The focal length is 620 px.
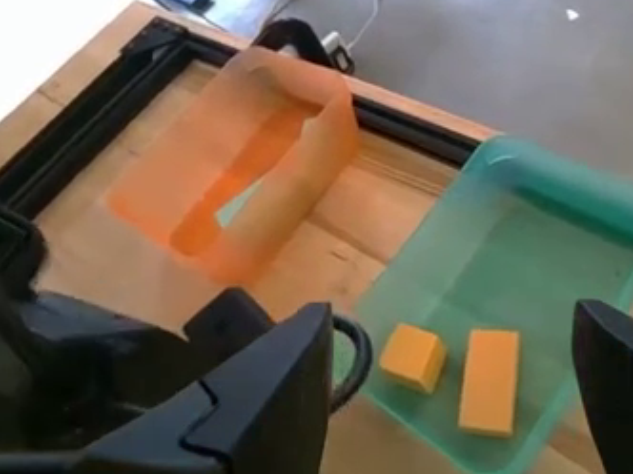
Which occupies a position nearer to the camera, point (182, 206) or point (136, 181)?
point (136, 181)

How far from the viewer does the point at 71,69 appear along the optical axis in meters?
0.77

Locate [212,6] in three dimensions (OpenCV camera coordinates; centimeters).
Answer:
(-41.5, -94.1, 257.1)

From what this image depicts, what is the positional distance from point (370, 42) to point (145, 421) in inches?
83.89

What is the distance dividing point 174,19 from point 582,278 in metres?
0.55

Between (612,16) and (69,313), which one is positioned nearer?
(69,313)

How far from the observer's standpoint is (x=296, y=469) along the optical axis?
84 millimetres

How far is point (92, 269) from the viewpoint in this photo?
1.894 feet

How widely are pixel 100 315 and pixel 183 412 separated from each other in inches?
6.20

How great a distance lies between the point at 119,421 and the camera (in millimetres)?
212

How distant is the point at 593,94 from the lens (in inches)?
63.47

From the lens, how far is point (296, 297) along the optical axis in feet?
1.56

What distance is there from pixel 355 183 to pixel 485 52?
152.3 centimetres

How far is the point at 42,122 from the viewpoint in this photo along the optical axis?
28.64 inches

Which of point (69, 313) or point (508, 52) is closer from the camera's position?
point (69, 313)

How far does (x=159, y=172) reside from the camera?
1.779 ft

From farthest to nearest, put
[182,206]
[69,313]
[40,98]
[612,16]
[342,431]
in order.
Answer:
1. [612,16]
2. [40,98]
3. [182,206]
4. [342,431]
5. [69,313]

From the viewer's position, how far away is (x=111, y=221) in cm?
60.2

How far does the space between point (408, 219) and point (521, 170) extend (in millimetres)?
99

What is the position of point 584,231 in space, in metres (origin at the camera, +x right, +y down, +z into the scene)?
(0.181, -0.004, 0.400)

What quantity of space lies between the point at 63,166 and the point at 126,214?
0.17 meters

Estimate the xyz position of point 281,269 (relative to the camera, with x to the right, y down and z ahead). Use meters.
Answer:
(-0.026, 0.025, 0.494)

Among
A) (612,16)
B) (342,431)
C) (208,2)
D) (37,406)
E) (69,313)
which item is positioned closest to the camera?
(37,406)
